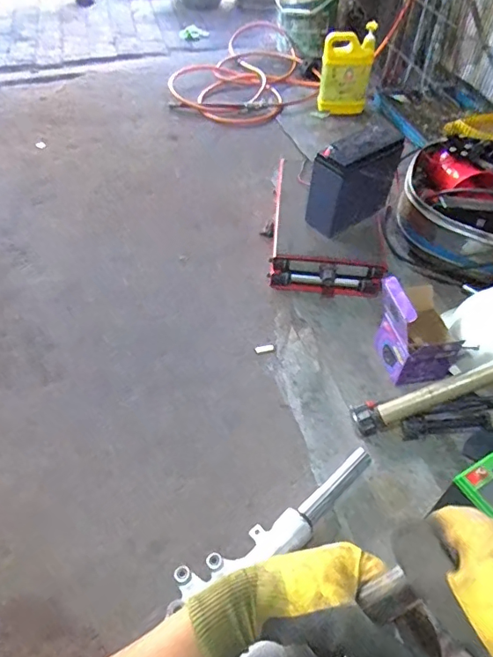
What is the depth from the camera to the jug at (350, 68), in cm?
148.9
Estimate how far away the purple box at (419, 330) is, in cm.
86.7
